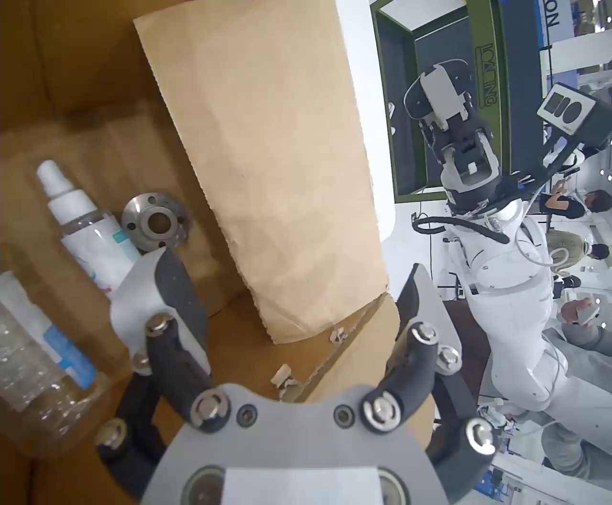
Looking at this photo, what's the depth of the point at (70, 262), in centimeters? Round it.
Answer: The camera is 18 centimeters from the point at (70, 262).
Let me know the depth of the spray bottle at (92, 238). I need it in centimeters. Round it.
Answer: Estimated at 16 centimeters.
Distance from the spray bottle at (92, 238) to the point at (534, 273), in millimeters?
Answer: ~480 millimeters
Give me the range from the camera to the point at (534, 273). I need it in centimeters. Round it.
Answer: Estimated at 28 centimeters.
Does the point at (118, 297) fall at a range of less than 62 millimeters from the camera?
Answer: No
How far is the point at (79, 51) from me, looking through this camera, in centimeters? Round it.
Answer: 11 centimeters from the camera.
